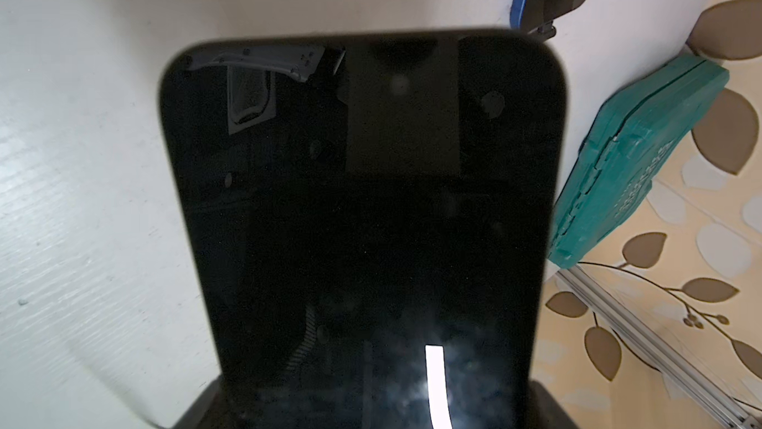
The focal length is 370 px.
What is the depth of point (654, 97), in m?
0.379
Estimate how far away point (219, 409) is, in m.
0.085
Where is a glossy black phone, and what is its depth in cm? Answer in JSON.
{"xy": [365, 156], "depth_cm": 7.1}
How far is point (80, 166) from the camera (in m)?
0.126
